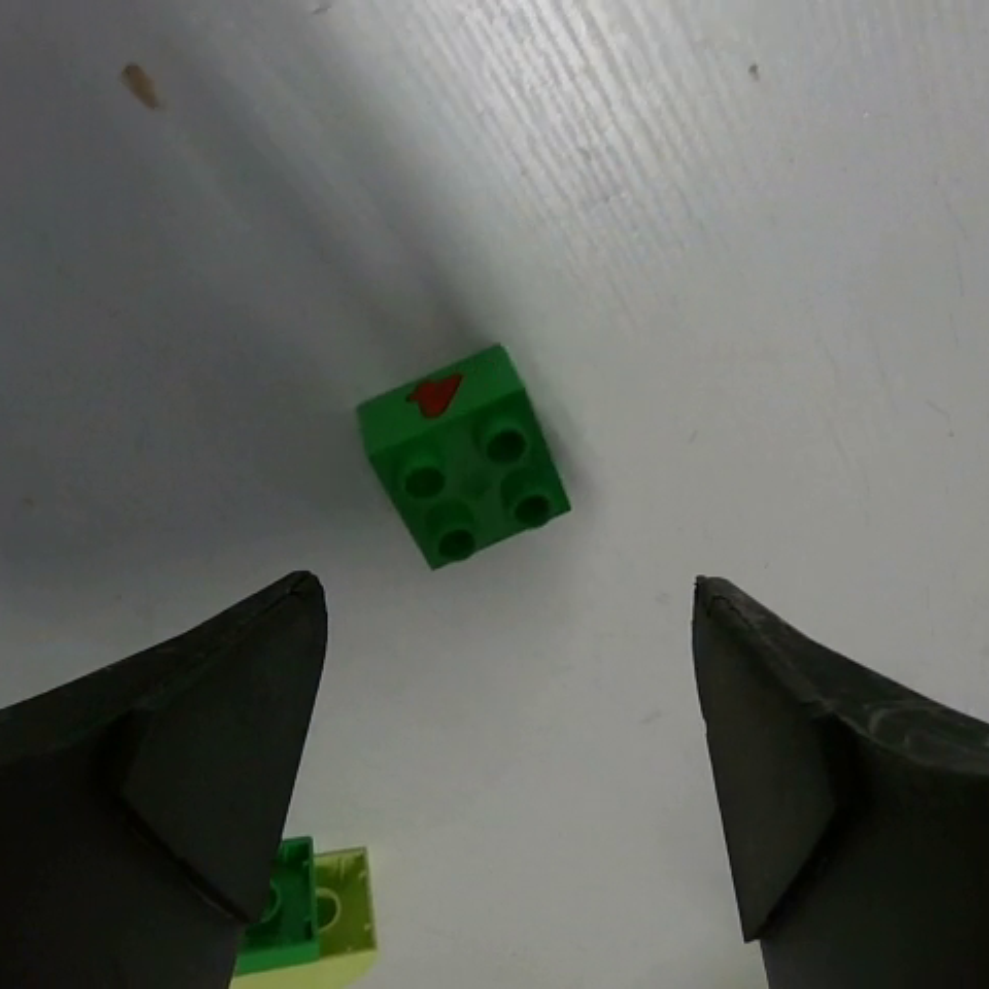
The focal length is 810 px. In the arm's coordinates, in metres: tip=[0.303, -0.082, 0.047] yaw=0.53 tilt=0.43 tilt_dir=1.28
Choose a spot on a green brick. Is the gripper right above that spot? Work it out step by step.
Green brick: at (464, 481)
Where the gripper would land: (484, 546)
Gap right in the picture ≈ -0.003 m
Gap up in the picture ≈ 0.015 m
Picture right, in the arm's axes = (cos(yaw), sin(yaw)) = (cos(0.53), sin(0.53)) = (0.863, 0.506)
Picture up, in the arm's axes = (-sin(yaw), cos(yaw)) = (-0.506, 0.863)
Move = gap right × picture right + gap up × picture up = -0.003 × (0.863, 0.506) + 0.015 × (-0.506, 0.863) = (-0.010, 0.011) m
New position = tip + move = (0.303, -0.082) + (-0.010, 0.011) = (0.293, -0.071) m
Length of the move = √((-0.010)² + 0.011²) = 0.015 m
Lined up (within 0.02 m)? 0.015 < 0.02, so yes
